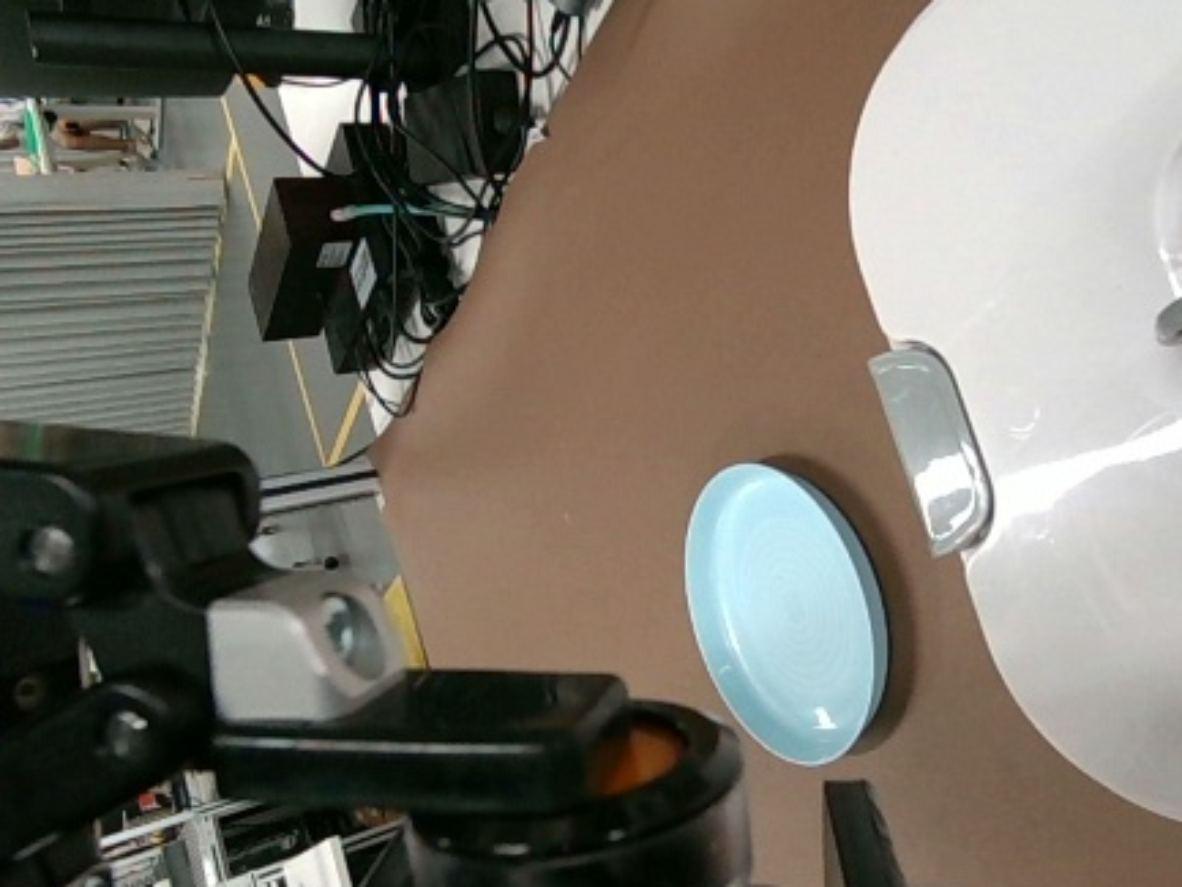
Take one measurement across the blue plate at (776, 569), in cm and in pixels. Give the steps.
Real size: about 18.0 cm
Edges: (750, 465), (824, 761)
Size in pixels = sqrt((824 - 750)^2 + (761 - 465)^2) = 305 px
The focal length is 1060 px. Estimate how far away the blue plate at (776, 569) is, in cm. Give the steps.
Distance = focal length * real size / size in pixels = 1060 * 18.0 / 305 = 62.6 cm
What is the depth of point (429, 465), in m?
1.170
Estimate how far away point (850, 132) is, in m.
0.545
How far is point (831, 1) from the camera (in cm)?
54.1
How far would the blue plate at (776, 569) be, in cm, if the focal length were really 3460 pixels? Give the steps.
Distance = focal length * real size / size in pixels = 3460 * 18.0 / 305 = 204.2 cm
